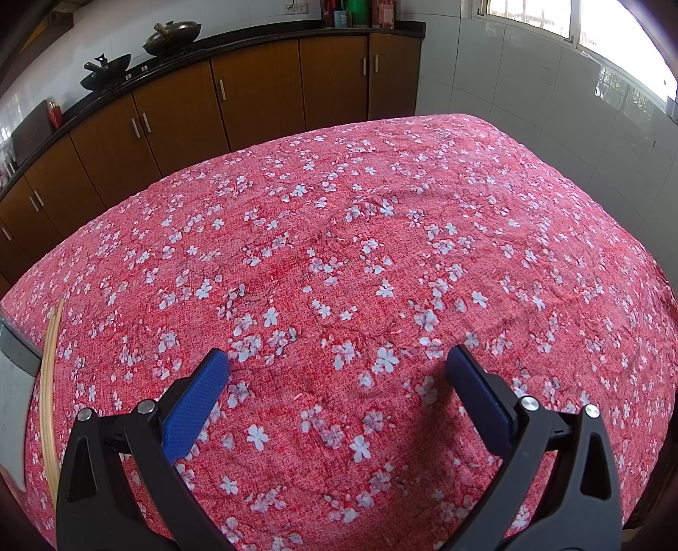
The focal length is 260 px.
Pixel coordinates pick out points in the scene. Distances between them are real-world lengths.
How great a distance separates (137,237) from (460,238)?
0.25 meters

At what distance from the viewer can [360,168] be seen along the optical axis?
214 mm

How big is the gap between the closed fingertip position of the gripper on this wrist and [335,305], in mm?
22

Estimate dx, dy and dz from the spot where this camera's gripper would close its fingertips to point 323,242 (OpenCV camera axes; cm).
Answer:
(-1.1, -5.7, 3.1)

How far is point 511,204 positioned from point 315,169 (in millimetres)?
177

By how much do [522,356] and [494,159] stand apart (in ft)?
0.78

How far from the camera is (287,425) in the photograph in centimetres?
9.5

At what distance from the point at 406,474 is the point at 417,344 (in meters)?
0.06

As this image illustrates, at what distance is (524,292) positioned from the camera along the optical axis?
0.13m

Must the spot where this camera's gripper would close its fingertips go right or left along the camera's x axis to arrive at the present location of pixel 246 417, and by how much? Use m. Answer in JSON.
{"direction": "left", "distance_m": 0.041}

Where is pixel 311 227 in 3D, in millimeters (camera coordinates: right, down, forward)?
(-18, -31, 169)

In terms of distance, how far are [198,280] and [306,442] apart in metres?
0.11

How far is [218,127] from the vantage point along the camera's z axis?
3.335 ft

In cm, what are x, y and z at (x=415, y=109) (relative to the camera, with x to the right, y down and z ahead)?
(50.6, -108.4, 141.6)

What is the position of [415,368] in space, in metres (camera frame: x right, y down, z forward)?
(0.034, 0.042, 0.110)

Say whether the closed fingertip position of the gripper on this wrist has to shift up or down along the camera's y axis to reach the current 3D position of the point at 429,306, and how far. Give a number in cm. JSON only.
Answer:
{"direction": "up", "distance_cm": 2.0}

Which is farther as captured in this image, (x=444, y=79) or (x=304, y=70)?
(x=444, y=79)

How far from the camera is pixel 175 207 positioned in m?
0.19

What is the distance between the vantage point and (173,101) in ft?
2.62

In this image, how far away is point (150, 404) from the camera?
2.40 inches

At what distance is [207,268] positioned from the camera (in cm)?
14.9

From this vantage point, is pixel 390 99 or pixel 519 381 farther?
pixel 390 99

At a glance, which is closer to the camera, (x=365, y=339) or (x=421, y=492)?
(x=421, y=492)

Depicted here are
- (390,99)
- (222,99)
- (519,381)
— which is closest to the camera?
(519,381)

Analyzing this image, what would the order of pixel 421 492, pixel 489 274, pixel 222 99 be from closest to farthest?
pixel 421 492, pixel 489 274, pixel 222 99

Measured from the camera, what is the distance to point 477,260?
148mm

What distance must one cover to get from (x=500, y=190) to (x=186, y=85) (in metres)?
1.25
